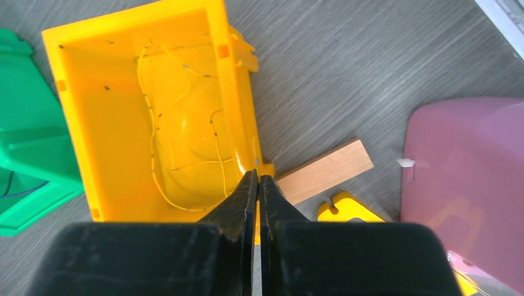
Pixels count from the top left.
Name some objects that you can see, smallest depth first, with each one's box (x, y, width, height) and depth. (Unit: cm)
pink plastic container: [401, 97, 123, 197]; 14.3 cm
green plastic bin: [0, 28, 83, 208]; 20.7 cm
wooden block: [277, 139, 96, 66]; 21.2 cm
yellow plastic part: [318, 192, 159, 104]; 21.5 cm
yellow plastic bin: [43, 0, 231, 222]; 23.9 cm

